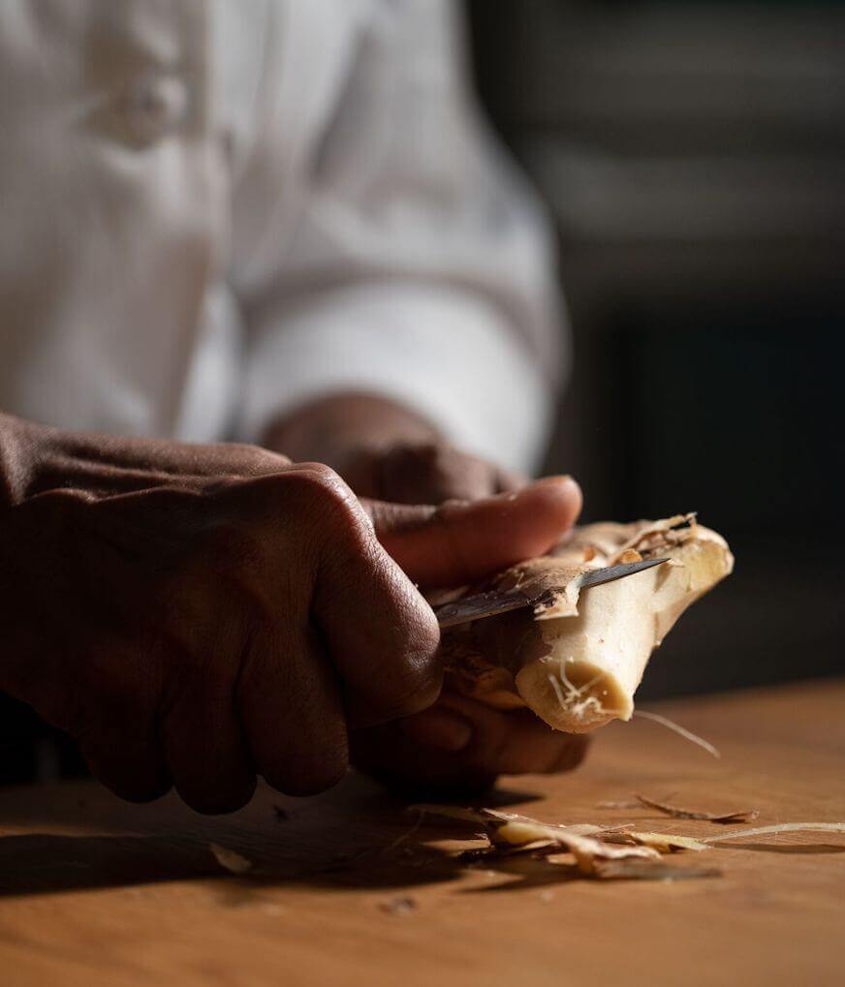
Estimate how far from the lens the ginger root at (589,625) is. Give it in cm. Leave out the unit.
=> 41.4
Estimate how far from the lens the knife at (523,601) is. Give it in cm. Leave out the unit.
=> 41.8
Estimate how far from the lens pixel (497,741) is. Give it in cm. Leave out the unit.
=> 46.1
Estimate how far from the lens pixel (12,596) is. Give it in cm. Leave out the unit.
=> 41.6
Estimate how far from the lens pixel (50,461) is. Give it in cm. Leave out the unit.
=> 43.4
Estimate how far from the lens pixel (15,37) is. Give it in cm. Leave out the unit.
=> 60.0
